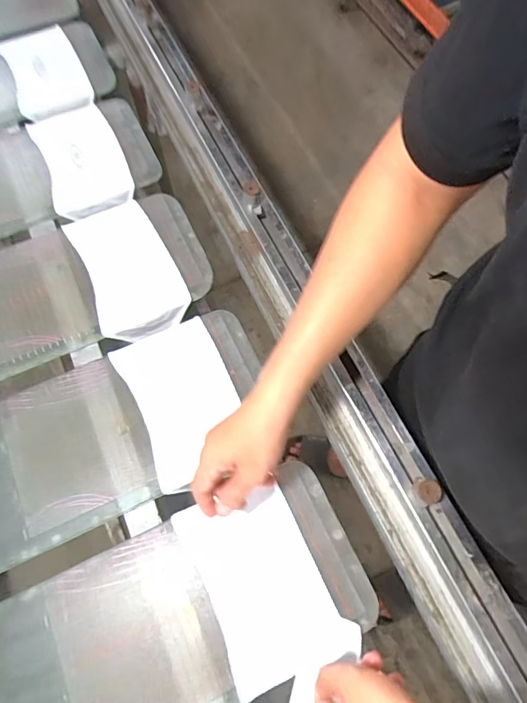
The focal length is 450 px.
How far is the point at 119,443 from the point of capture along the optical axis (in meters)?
0.58

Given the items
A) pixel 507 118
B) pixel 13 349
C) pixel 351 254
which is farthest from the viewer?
pixel 13 349

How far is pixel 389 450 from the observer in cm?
54.5

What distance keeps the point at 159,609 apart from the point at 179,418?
8.51 inches

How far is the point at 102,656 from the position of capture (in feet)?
1.59

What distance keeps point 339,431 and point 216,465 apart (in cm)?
19.6

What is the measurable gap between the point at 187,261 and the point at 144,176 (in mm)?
183

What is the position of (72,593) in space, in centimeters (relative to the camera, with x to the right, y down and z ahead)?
(-21.4, 27.0, 50.7)

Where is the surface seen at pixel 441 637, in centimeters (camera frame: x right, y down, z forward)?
(19.1, 30.6, 48.6)

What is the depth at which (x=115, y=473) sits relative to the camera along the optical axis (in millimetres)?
560

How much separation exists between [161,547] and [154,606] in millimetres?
60

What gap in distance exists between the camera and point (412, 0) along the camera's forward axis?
74.74 inches

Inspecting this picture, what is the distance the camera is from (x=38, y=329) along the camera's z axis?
2.078 feet

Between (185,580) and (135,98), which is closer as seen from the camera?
(185,580)

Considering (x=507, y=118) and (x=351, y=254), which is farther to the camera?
(x=351, y=254)

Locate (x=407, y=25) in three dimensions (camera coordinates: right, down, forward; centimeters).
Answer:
(60.5, -137.2, 191.1)

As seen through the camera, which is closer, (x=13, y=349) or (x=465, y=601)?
(x=465, y=601)

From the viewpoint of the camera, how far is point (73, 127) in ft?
2.53

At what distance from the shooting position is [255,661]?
48.1cm

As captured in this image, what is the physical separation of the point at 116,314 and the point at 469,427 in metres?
0.49

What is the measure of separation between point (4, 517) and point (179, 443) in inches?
8.81

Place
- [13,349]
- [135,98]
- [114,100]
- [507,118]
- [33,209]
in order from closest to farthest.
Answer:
[507,118] < [13,349] < [33,209] < [114,100] < [135,98]

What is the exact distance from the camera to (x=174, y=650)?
0.49 meters
